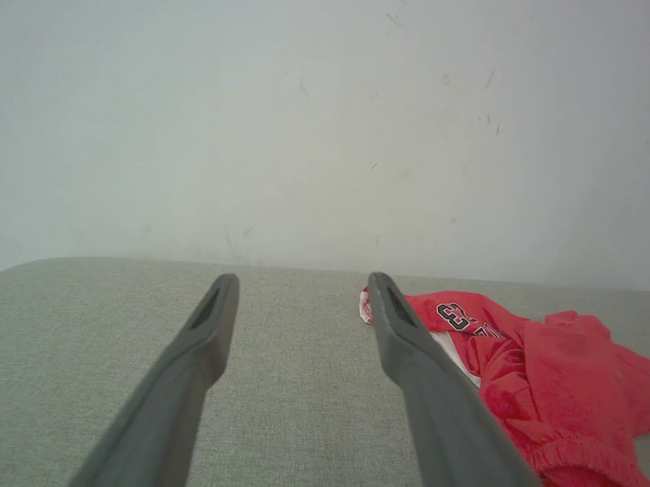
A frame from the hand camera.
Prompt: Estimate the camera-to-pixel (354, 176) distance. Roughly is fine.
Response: Its depth is about 0.54 m.

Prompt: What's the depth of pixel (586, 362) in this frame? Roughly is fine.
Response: Looks like 0.23 m.

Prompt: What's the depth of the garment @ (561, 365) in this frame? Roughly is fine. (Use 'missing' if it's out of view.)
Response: Roughly 0.23 m.

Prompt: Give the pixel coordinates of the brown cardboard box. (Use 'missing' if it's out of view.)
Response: missing

